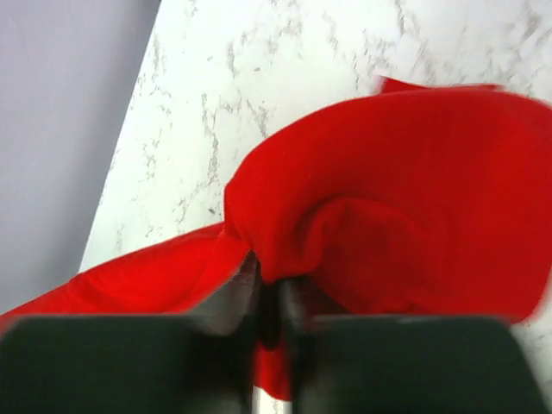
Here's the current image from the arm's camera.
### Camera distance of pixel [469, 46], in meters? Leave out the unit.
0.42

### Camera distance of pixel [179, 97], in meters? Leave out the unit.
0.63

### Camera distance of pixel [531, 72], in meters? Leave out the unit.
0.39

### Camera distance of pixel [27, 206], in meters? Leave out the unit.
0.64

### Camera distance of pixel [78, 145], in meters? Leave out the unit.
0.69

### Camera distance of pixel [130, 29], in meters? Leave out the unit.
0.71

